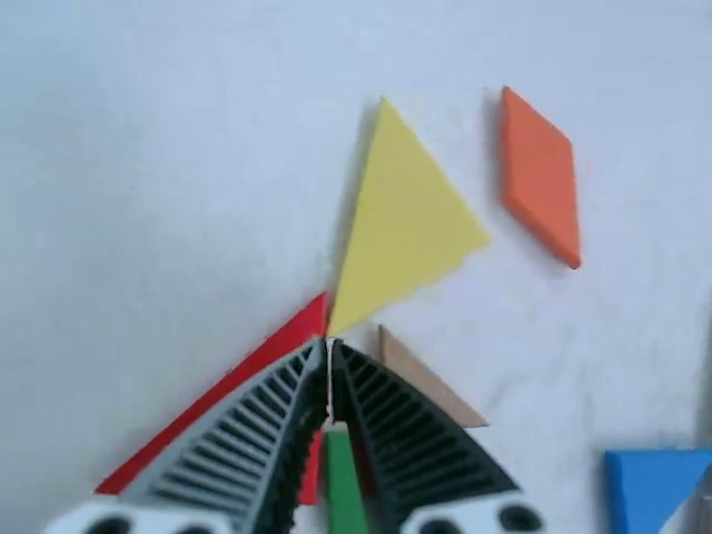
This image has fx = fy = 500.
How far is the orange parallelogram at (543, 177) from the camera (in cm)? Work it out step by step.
Actual size ≈ 2.6 cm
Endpoints: (499, 181), (575, 175)
Size in pixels = sqrt((575 - 499)^2 + (181 - 175)^2) = 76 px
Distance from the camera = focal length * actual size / size in pixels = 500 * 2.6 / 76 = 17.1 cm
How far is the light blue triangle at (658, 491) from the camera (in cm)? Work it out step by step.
Actual size ≈ 2.5 cm
Endpoints: (606, 491), (692, 491)
Size in pixels = 692 - 606 = 86 px
Distance from the camera = focal length * actual size / size in pixels = 500 * 2.5 / 86 = 14.5 cm
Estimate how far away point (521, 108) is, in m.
0.186
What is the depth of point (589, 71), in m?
0.197
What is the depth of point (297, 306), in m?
0.168
